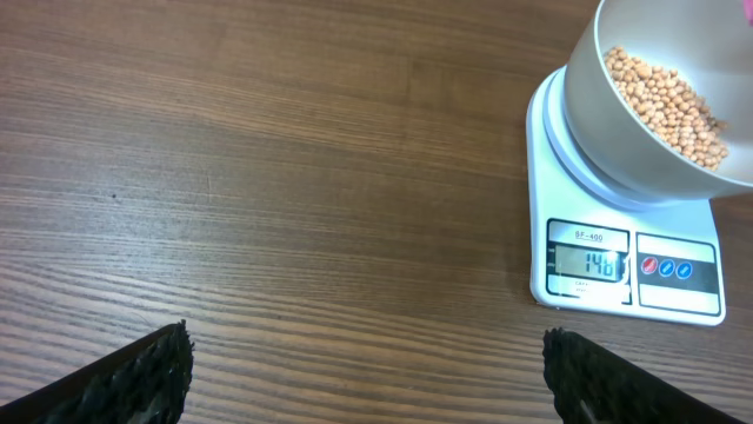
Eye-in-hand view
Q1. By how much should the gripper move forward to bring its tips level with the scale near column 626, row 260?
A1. 16.5 cm more.

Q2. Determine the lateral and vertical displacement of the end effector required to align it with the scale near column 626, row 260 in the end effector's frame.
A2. Move 18.4 cm to the right and 8.3 cm down.

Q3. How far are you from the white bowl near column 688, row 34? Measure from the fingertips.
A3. Roughly 36.2 cm.

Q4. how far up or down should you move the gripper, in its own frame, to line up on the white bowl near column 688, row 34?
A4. It's 6.7 cm up in the gripper's frame.

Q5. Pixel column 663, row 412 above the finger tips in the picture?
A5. No.

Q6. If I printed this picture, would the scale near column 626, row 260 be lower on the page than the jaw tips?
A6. No.

